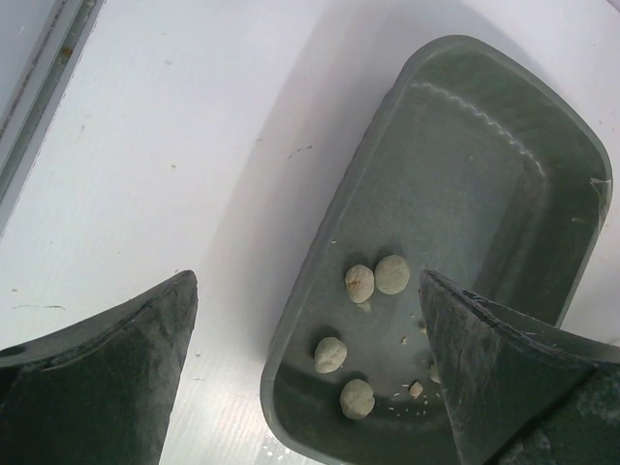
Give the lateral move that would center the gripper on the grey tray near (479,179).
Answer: Right 171 mm
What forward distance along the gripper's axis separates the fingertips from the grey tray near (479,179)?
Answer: 201 mm
